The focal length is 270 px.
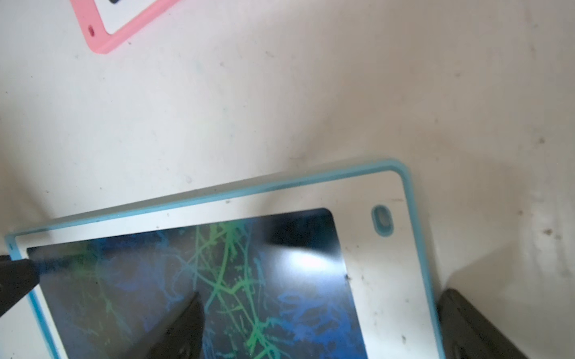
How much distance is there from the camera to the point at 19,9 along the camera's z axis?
0.522ft

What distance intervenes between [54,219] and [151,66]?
128 mm

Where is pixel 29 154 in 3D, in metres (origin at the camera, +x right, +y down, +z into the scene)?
(-0.160, -0.016, 0.187)

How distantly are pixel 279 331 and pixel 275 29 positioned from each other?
12.1 cm

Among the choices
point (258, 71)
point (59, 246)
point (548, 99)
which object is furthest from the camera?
point (59, 246)

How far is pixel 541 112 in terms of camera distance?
7.0cm

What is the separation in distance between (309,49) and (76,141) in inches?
5.76

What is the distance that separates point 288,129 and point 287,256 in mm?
51

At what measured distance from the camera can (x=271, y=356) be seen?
0.14 meters

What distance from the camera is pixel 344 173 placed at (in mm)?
100

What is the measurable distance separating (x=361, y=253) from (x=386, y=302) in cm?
2.0

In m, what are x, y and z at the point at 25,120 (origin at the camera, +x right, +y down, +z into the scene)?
(-0.158, -0.035, 0.181)

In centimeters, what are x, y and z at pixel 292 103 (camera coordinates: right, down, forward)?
(0.2, -2.7, 10.2)

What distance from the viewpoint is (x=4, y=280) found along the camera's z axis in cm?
19.5

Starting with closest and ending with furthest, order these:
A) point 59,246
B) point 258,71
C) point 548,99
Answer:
1. point 548,99
2. point 258,71
3. point 59,246

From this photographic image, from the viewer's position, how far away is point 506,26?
68 mm

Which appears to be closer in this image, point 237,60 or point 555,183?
point 555,183

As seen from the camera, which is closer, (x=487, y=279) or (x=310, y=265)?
(x=487, y=279)

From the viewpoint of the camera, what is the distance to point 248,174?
119mm

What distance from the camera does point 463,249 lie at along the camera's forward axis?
0.09m

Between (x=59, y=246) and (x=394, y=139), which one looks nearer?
(x=394, y=139)

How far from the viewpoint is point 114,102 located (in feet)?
0.47

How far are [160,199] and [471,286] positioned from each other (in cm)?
14.2
